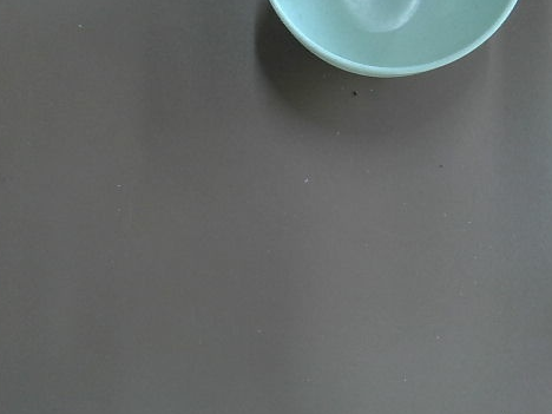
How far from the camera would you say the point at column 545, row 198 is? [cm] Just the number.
31.1
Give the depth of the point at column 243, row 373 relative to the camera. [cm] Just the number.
31.6
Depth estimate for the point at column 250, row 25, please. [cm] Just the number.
32.1
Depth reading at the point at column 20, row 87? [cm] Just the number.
32.7
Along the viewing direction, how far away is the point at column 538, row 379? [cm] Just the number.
30.8
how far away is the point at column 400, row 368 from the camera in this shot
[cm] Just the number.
31.2
